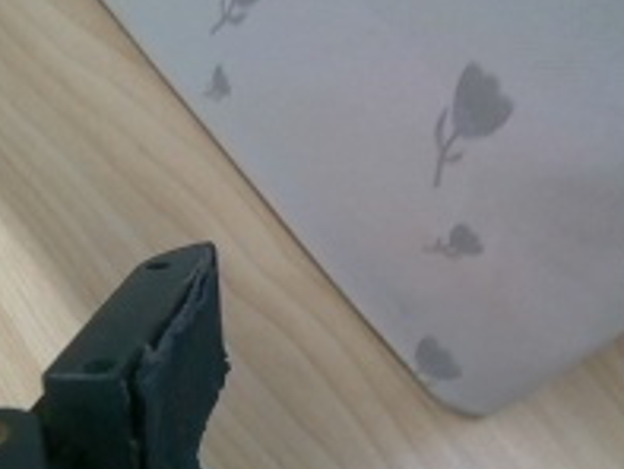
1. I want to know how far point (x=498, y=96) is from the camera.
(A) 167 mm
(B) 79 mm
A
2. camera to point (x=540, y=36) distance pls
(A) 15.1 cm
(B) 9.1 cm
A
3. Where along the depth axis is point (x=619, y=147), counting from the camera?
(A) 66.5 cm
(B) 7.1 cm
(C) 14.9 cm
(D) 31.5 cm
C
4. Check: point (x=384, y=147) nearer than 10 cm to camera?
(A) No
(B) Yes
A
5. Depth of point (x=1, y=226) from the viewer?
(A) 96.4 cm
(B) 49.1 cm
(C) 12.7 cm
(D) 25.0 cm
D
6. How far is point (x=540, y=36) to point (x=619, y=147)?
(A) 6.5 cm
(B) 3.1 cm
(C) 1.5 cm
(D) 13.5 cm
B
